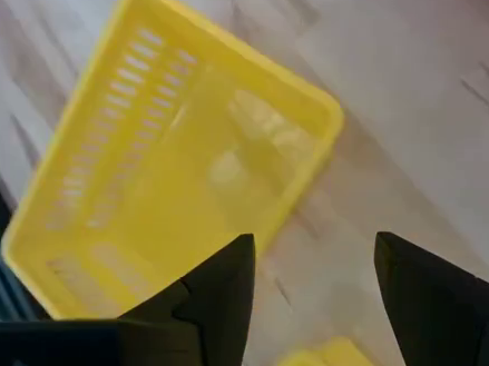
With respect to the gripper tips, the lateral displacement of the yellow basket near column 167, row 207 is 7.6 cm to the left.
